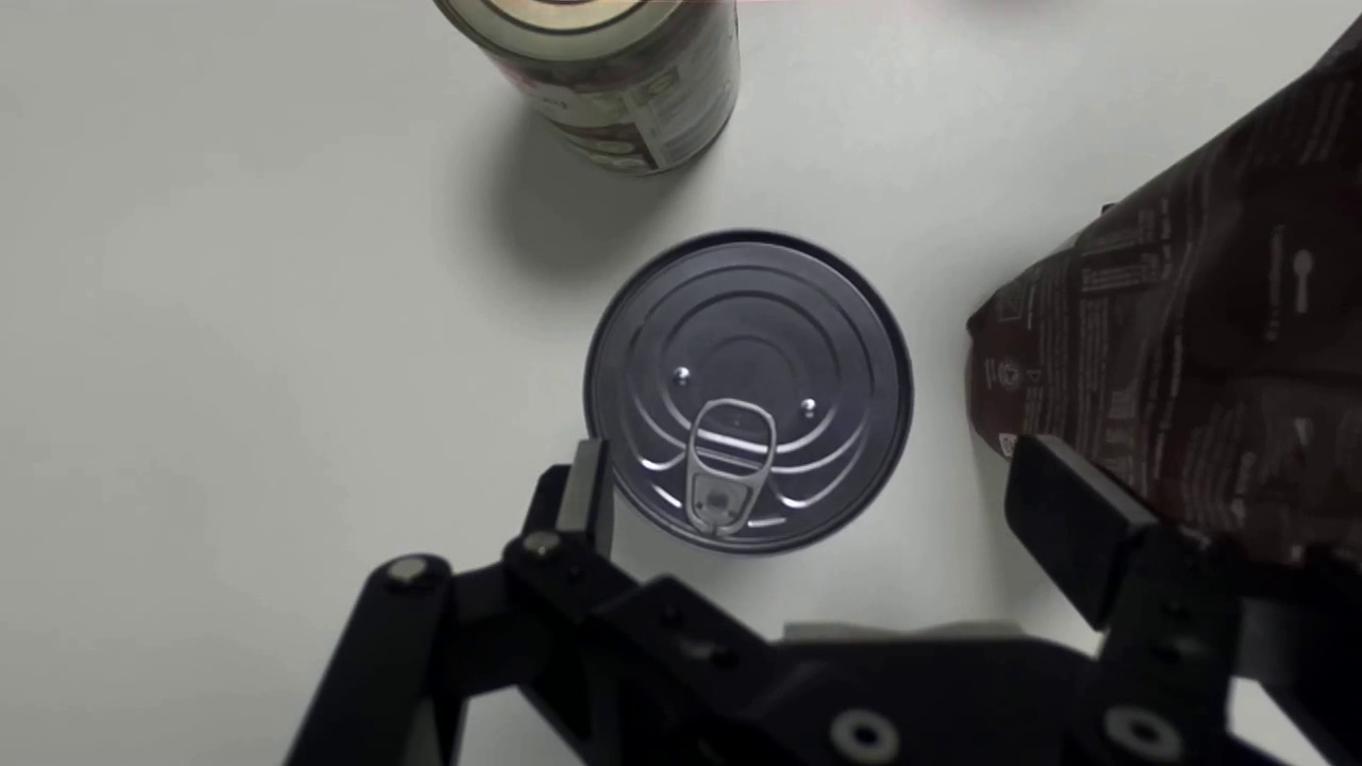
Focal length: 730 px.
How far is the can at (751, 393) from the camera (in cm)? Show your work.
Physical size ≈ 7.4 cm
Opposite edges: (676, 247), (825, 536)
Apparent size = √((825 − 676)² + (536 − 247)²) = 325 px
Depth = focal length × physical size / apparent size = 730 × 7.4 / 325 = 16.6 cm
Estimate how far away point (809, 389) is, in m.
0.164
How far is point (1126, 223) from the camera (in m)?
0.188
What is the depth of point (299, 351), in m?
0.289
